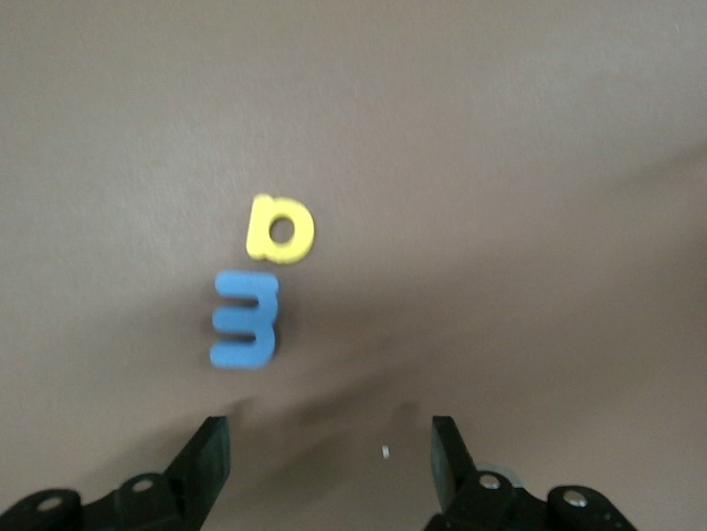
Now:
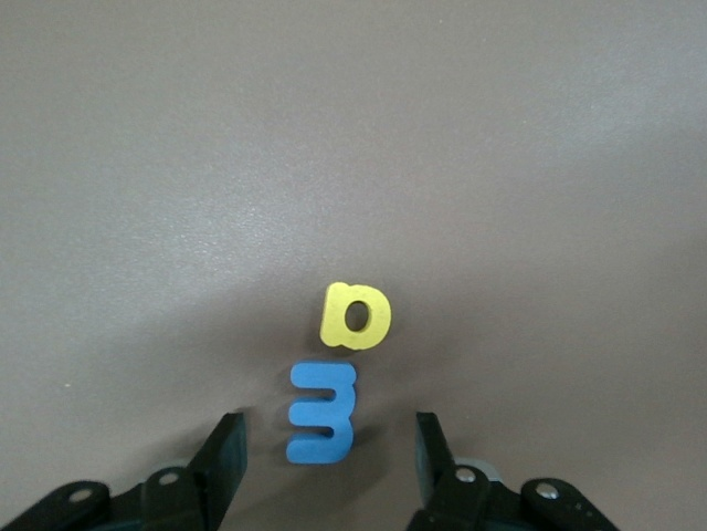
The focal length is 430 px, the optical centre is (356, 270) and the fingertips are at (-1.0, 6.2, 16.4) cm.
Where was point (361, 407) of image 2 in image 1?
[284, 317]
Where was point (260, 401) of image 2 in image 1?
[185, 308]
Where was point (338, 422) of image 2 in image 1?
[261, 330]
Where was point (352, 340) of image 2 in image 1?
[276, 253]
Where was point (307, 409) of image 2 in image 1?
[231, 316]
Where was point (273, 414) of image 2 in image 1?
[198, 323]
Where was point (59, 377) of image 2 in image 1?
out of view
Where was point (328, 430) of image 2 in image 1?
[251, 337]
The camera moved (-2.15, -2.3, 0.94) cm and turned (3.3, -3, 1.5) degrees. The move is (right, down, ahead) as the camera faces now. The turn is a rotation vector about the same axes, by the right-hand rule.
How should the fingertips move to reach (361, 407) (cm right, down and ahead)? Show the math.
Match in image 1: (284, 317)
Lens distortion: small
Without the rotation = (284, 317) rotated by (-3.3, 3, -1.5) degrees = (308, 343)
Disparity in y = 343 − 407 = -64 px
Pixels from centre = 343 − 270 = 73 px
Depth = (focal length × move down − pixels from centre × move ahead) / disparity = (430 × (-2.3) − 73 × 0.94) / (-64) = (-989 − 68.62) / (-64) = -1057.62 / (-64) = 16.5 cm
Right of the camera = (x − centre x) × depth / focal length = (361 − 356) × 16.5 / 430 = 0.2 cm
Down from the camera = (y − centre y) × depth / focal length = (407 − 270) × 16.5 / 430 = 5.3 cm
From the fingertips = (right, down, depth) − fingertips = (0.2, 5.3, 16.5) − (-1.0, 6.2, 16.4) = (1.2, -0.9, 0.1) cm
Is that point where the fingertips would close? yes
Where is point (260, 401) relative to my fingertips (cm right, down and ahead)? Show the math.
Match in image 1: (185, 308)
Lens distortion: small
Without the rotation = (185, 308) rotated by (-3.3, 3, -1.5) degrees = (211, 336)
Disparity in y = 336 − 401 = -65 px
Pixels from centre = 336 − 270 = 66 px
Depth = (focal length × move down − pixels from centre × move ahead) / disparity = (430 × (-2.3) − 66 × 0.94) / (-65) = (-989 − 62.04) / (-65) = -1051.04 / (-65) = 16.2 cm
Right of the camera = (x − centre x) × depth / focal length = (260 − 356) × 16.2 / 430 = -3.6 cm
Down from the camera = (y − centre y) × depth / focal length = (401 − 270) × 16.2 / 430 = 4.9 cm
From the fingertips = (right, down, depth) − fingertips = (-3.6, 4.9, 16.2) − (-1.0, 6.2, 16.4) = (-2.6, -1.3, -0.2) cm
Is that point where the fingertips would close? maybe
